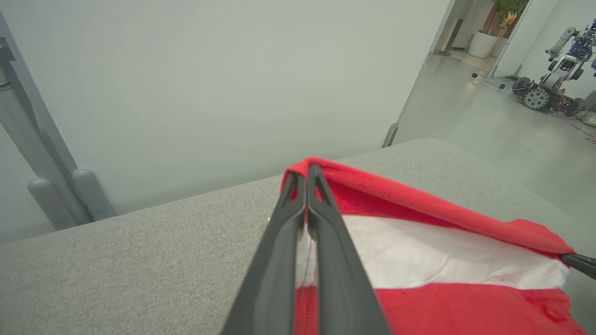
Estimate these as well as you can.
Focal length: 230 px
Operator: What depth does the camera see the point at (414, 16) at, in centimeters?
Robot: ~55.9 centimetres
Operator: The point at (57, 76) — depth, in centimeters?
Robot: ~31.8 centimetres
Operator: Answer this for the image: the point at (538, 120) closer to the camera than the point at (496, 176)? (Y/N)
Robot: N
Operator: Work out how far the point at (57, 76) is from the point at (496, 176). Answer in centimeters.
Robot: ~78.0 centimetres
Operator: Say whether the point at (321, 74) is located less than 130 centimetres from the camera that shot this. (Y/N)
Robot: Y
Operator: Give me the depth of the point at (505, 212). Answer in centimeters.
Robot: ~34.3 centimetres
Operator: What's the depth to the point at (527, 129), in centimeters?
Robot: ~156.7 centimetres
Operator: Find the distance between the point at (538, 120) and the point at (527, 129). Answer in centimeters.
Robot: ~34.2 centimetres
